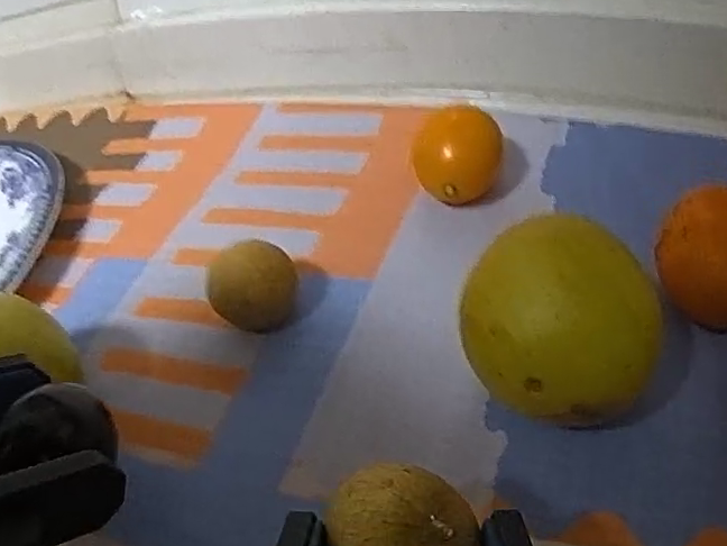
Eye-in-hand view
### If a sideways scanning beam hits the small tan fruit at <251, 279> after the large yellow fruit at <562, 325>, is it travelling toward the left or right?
Left

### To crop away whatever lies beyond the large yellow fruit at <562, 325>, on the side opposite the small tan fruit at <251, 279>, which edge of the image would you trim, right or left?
Right

